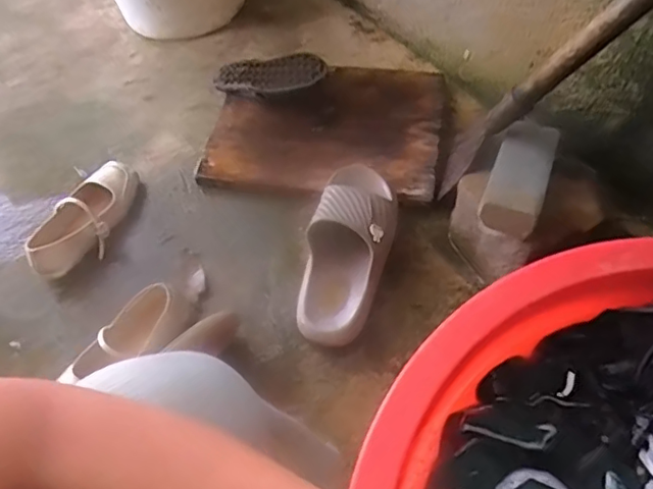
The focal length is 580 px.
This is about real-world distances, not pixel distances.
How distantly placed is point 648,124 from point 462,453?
50.4 centimetres

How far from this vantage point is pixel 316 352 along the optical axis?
74.6 cm

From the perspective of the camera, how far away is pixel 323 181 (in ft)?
2.85

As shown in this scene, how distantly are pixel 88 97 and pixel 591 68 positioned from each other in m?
0.79

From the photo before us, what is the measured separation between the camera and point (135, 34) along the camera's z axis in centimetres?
112.6

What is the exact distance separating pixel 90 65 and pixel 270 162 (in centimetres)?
43.6

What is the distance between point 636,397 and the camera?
584mm

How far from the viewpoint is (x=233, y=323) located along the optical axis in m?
0.70

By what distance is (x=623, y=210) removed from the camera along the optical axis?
0.84m

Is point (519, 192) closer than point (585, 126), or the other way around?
point (519, 192)

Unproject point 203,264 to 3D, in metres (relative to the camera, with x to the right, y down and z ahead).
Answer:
(-0.173, 0.028, 0.824)

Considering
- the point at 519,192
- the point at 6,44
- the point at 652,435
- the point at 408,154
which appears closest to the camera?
the point at 652,435

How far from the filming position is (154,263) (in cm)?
83.4

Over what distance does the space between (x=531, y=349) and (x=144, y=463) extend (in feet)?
1.68

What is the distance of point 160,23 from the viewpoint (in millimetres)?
1076

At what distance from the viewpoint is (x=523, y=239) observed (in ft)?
2.30

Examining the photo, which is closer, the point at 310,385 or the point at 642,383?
the point at 642,383

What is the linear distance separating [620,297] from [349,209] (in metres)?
0.34

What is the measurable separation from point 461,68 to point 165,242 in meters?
0.56

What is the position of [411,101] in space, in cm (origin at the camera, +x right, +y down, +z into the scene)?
(14.1, -23.7, 96.7)

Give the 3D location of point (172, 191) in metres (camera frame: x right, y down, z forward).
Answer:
(-0.236, -0.082, 0.897)

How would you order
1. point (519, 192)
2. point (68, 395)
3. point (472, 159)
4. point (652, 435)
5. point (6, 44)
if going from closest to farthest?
1. point (68, 395)
2. point (652, 435)
3. point (519, 192)
4. point (472, 159)
5. point (6, 44)

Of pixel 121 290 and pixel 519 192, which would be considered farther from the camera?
pixel 121 290
